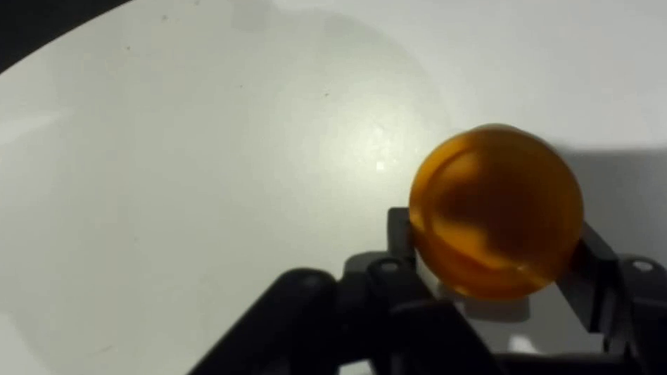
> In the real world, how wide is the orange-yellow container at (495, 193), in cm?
Roughly 5.0 centimeters.
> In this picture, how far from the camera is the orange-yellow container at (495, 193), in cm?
Roughly 14.8 centimeters.
